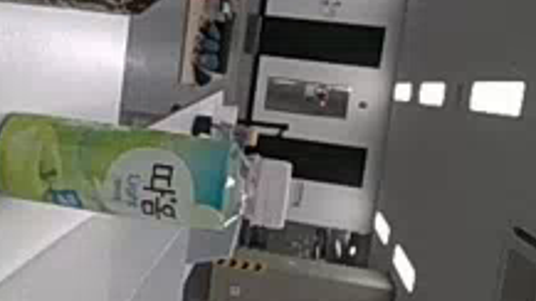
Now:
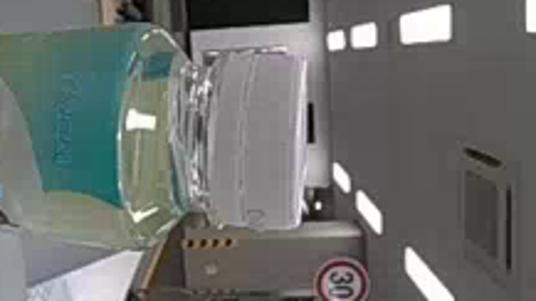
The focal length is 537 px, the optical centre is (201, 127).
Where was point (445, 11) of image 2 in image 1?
[519, 87]
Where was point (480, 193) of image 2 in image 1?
[521, 275]
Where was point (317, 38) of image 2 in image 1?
[384, 85]
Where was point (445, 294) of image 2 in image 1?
out of view
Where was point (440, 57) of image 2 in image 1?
[506, 131]
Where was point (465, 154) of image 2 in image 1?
[513, 232]
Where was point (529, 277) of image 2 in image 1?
out of view
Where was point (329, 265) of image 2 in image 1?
out of view
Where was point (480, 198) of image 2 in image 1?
[520, 279]
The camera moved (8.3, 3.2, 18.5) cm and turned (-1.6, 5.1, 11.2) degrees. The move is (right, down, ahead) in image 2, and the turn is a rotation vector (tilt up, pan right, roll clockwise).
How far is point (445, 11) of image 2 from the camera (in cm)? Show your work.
Match in image 1: (519, 87)
Lens distortion: small
With the camera's turn undone = (519, 87) rotated by (1.6, -5.1, -11.2) degrees = (444, 20)
Shift in y = 20 − 11 = 9 px, too small to triangulate
Depth by eye ≈ 361.3 cm
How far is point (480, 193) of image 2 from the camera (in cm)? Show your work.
Match in image 1: (521, 275)
Lens distortion: small
With the camera's turn undone = (521, 275) rotated by (1.6, -5.1, -11.2) degrees = (478, 196)
Shift in y = 196 − 193 = 3 px, too small to triangulate
Depth by eye ≈ 333.5 cm
